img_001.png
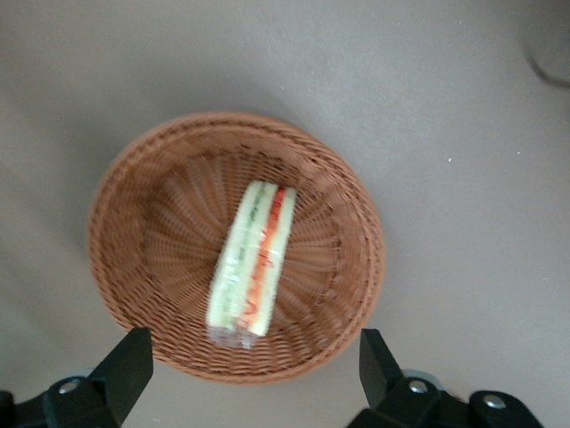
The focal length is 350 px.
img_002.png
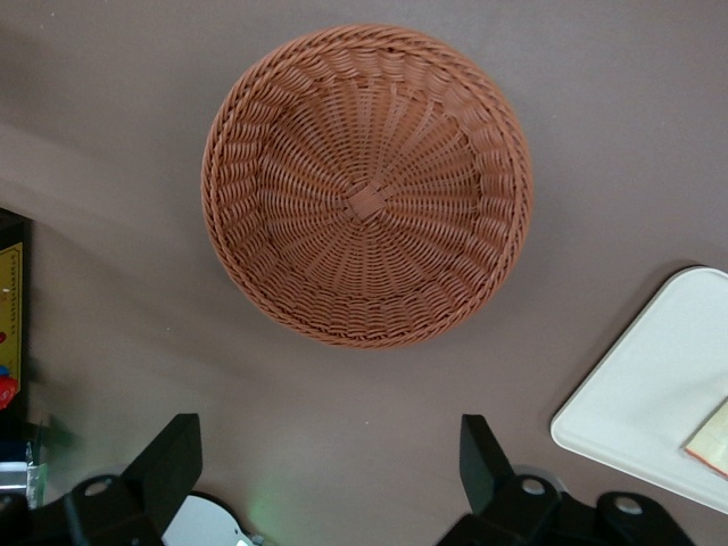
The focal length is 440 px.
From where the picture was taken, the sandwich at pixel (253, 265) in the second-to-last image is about 304mm away.
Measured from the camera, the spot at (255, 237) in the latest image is 448mm away.
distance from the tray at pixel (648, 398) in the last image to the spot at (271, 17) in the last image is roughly 569mm
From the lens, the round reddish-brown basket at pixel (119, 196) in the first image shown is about 341mm away.
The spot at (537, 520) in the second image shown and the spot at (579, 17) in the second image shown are 404mm apart.
